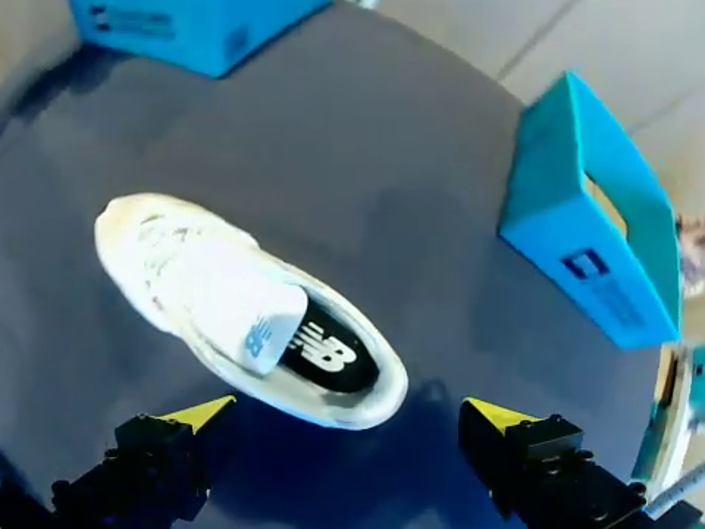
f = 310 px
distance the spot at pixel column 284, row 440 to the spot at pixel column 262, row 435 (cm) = 2
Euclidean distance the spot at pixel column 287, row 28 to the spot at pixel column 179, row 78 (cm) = 19
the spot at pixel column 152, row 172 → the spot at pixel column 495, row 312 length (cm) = 42
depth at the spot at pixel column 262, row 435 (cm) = 24
